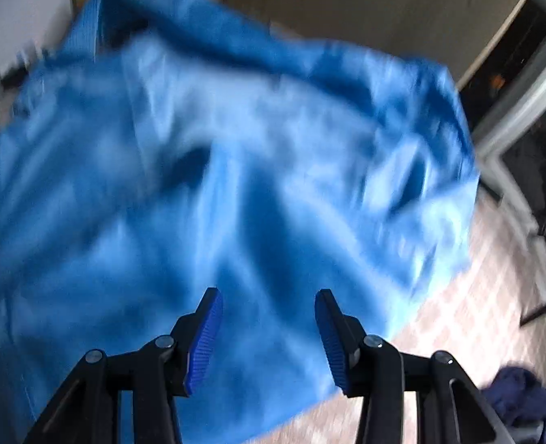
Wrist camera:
Weighing the spot at pixel <174, 369> against the spot at pixel <93, 318> for camera distance, the nearer is the spot at pixel <174, 369>.
The Euclidean distance from the spot at pixel <147, 173> to the spot at pixel <215, 370> measures 13.1 cm.
In the comparison between the spot at pixel <147, 173> and the spot at pixel <92, 241>, the closer to the camera is the spot at pixel <92, 241>.
